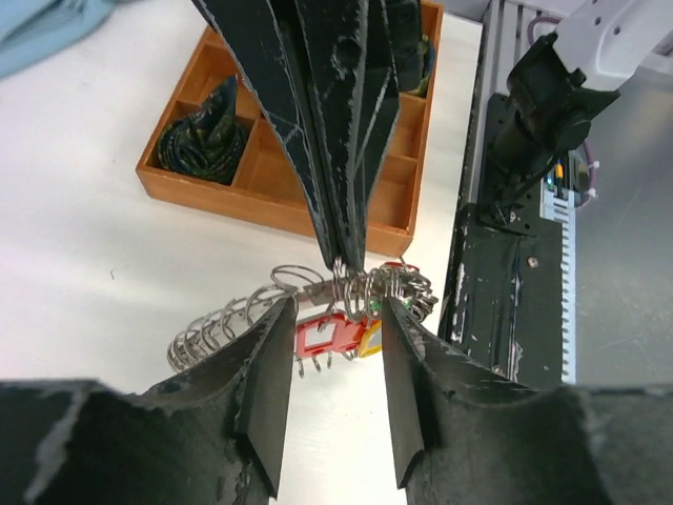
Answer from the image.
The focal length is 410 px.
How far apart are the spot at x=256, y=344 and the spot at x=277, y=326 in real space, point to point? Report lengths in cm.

Around 1.4 centimetres

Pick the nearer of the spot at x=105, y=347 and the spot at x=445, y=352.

The spot at x=445, y=352

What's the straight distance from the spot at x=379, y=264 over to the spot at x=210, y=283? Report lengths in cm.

Around 16.3 centimetres

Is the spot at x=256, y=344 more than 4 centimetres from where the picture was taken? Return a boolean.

True

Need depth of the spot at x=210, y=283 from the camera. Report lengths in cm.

Around 38.1 centimetres

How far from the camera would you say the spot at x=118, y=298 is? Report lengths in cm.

Around 36.4 centimetres

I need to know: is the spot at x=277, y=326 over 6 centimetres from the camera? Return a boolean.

True

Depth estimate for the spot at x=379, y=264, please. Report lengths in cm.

Around 41.4 centimetres

